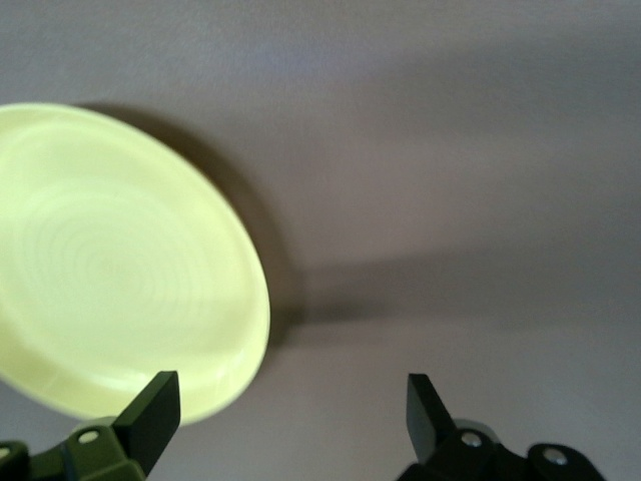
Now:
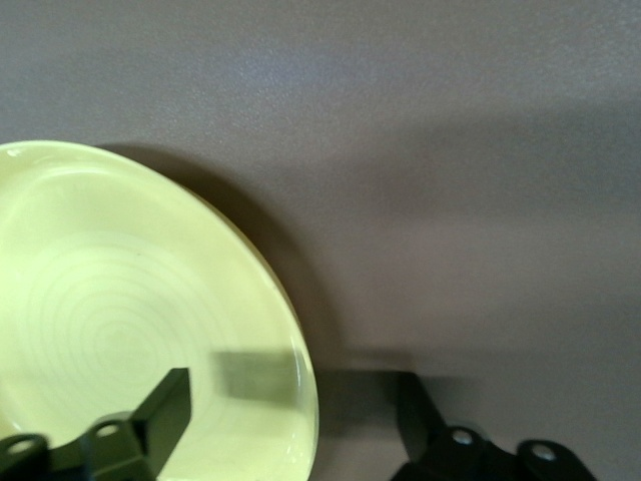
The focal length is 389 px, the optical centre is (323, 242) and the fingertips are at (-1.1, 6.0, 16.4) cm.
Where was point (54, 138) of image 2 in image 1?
[28, 100]
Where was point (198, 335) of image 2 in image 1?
[175, 260]
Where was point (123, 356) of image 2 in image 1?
[112, 278]
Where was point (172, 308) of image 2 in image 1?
[152, 238]
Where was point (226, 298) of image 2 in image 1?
[194, 228]
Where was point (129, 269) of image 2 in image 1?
[111, 208]
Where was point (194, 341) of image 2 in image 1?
[172, 264]
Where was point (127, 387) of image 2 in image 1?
[118, 302]
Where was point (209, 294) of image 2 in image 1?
[183, 227]
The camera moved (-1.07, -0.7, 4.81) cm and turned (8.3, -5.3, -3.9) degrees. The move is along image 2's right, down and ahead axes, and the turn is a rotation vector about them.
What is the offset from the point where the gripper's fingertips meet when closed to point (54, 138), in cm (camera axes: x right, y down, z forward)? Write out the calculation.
Same point in image 1: (28, 100)
Lens distortion: small
Corrected for the turn = (28, 100) rotated by (-8.3, 5.3, 3.9) degrees = (99, 151)
Parallax in x = 99 − 54 = 45 px
Pixels from centre = 99 − 323 = -224 px
Depth = (focal length × move right − pixels from centre × move ahead) / parallax = (389 × (-1.07) − (-224) × 4.81) / 45 = (-416.23 − (-1077.44)) / 45 = 661.21 / 45 = 14.7 cm
Right of the camera ≈ -10.3 cm
Down from the camera ≈ -4.0 cm
Offset = (right, down, depth) − fingertips = (-10.3, -4.0, 14.7) − (-1.1, 6.0, 16.4) = (-9.2, -10.0, -1.7) cm
Between the fingers? no
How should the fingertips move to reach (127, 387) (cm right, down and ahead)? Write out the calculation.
Same point in image 1: (118, 302)
Lens distortion: small
Corrected for the turn = (118, 302) rotated by (-8.3, 5.3, 3.9) degrees = (151, 344)
Parallax in y = 344 − 387 = -43 px
Pixels from centre = 344 − 242 = 102 px
Depth = (focal length × move down − pixels from centre × move ahead) / parallax = (389 × (-0.7) − 102 × 4.81) / (-43) = (-272.3 − 490.62) / (-43) = -762.92 / (-43) = 17.7 cm
Right of the camera = (x − centre x) × depth / focal length = (127 − 323) × 17.7 / 389 = -8.9 cm
Down from the camera = (y − centre y) × depth / focal length = (387 − 242) × 17.7 / 389 = 6.6 cm
Offset = (right, down, depth) − fingertips = (-8.9, 6.6, 17.7) − (-1.1, 6.0, 16.4) = (-7.8, 0.6, 1.3) cm
Between the fingers? no
